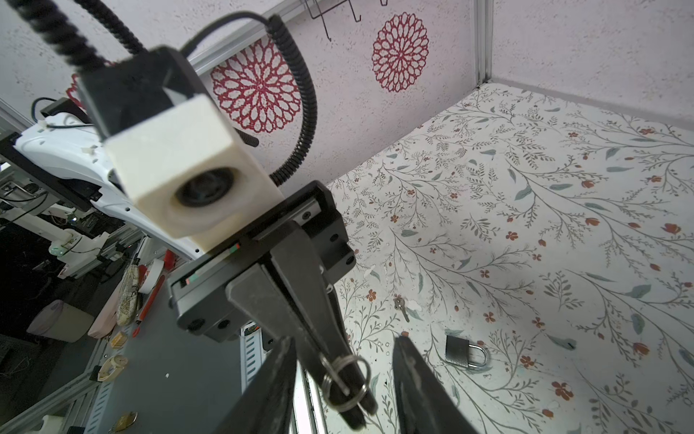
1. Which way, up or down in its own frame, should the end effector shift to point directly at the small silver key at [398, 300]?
down
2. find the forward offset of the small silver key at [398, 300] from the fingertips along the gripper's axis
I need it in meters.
0.232
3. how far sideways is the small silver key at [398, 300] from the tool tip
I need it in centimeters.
right: 9.2
